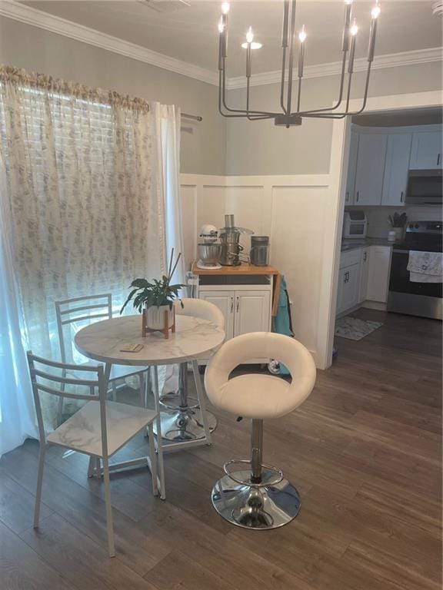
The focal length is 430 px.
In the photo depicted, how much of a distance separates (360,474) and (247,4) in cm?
274

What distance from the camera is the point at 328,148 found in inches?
142

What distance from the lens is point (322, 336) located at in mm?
3930

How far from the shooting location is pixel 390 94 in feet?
10.7

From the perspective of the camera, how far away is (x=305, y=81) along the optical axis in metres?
3.63

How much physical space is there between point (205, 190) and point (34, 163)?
5.74ft

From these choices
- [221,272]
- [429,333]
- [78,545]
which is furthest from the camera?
[429,333]

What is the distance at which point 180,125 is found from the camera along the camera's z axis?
3525 mm

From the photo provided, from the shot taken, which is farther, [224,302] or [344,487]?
[224,302]

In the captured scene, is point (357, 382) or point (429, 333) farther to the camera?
point (429, 333)

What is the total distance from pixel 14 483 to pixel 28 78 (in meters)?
2.30

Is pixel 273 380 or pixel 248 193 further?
pixel 248 193

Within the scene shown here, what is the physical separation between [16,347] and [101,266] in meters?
0.83

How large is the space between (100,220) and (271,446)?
1949 millimetres

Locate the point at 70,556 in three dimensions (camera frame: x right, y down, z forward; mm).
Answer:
(-673, 1166, 1918)

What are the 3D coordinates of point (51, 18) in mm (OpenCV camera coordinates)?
(-1023, -1666, 2588)

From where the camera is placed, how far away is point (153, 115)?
128 inches

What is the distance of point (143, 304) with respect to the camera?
2.59m

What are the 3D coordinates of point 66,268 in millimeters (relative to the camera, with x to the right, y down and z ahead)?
(-1048, -179, 2914)

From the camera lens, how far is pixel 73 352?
3.10 m

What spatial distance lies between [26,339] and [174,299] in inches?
38.2

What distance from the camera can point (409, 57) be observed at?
3.12 m

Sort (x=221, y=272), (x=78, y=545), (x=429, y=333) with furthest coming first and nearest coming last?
(x=429, y=333)
(x=221, y=272)
(x=78, y=545)
